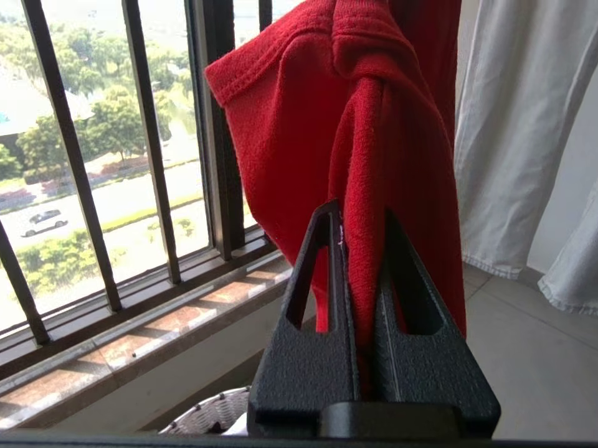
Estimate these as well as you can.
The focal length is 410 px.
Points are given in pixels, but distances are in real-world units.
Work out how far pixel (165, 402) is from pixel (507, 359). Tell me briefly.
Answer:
Looks like 919 millimeters.
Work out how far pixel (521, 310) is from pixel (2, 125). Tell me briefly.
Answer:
Looks like 1428 millimeters.
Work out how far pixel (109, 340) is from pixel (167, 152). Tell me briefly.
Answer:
Looks like 385 millimeters.
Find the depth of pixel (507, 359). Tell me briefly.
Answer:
Maybe 1127 millimeters.
